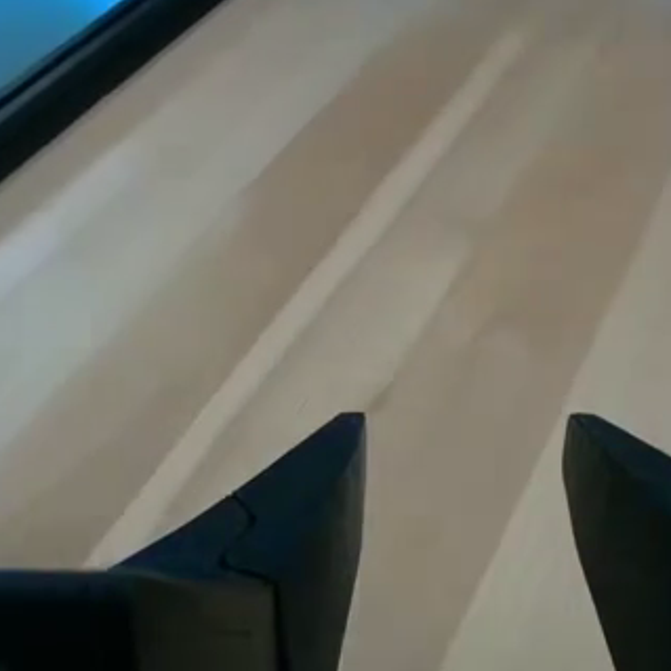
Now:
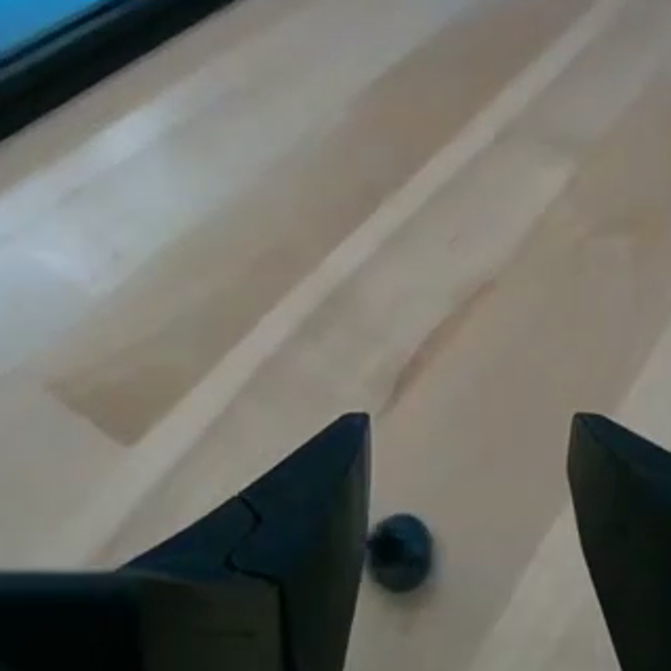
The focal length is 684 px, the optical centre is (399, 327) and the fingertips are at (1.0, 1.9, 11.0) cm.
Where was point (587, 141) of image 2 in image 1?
[477, 228]
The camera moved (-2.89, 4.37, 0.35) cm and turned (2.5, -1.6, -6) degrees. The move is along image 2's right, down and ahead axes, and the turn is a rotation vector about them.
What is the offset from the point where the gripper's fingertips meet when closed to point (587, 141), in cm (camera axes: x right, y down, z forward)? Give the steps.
In image 1: (477, 228)
Lens distortion: small
Without the rotation = (477, 228) rotated by (-2.5, 1.6, 6) degrees = (504, 268)
Shift in y = 268 - 141 = 127 px
Pixels from centre = 268 - 327 = -59 px
Depth = (focal length * move down - pixels from centre * move ahead) / shift = (684 * 4.37 - (-59) * 0.35) / 127 = (2989.08 - (-20.65)) / 127 = 3009.73 / 127 = 23.7 cm
Right of the camera = (x - centre x) * depth / focal length = (587 - 399) * 23.7 / 684 = 6.5 cm
Down from the camera = (y - centre y) * depth / focal length = (141 - 327) * 23.7 / 684 = -6.4 cm
Offset = (right, down, depth) - fingertips = (6.5, -6.4, 23.7) - (1.0, 1.9, 11.0) = (5.5, -8.3, 12.7) cm
Would closing now pinch that exact spot? no
